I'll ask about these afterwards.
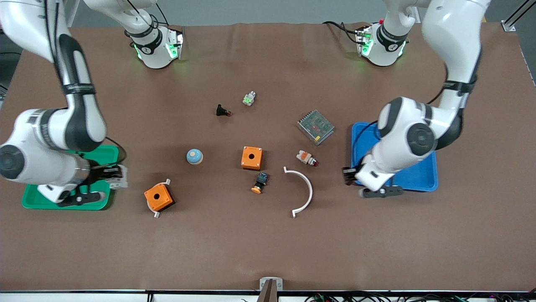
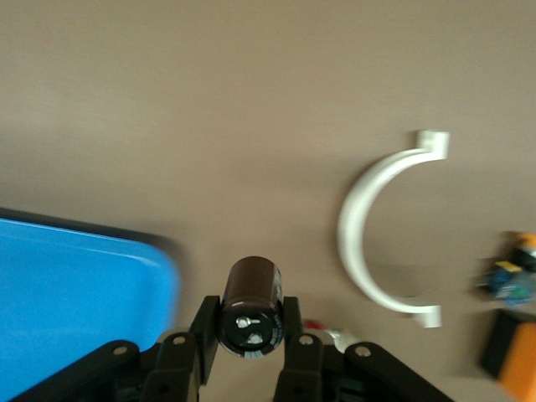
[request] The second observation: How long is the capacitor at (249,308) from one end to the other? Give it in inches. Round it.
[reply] approx. 2 inches
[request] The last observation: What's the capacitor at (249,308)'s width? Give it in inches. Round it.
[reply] approx. 1 inch
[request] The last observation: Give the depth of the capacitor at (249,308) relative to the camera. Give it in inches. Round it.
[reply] approx. 5 inches
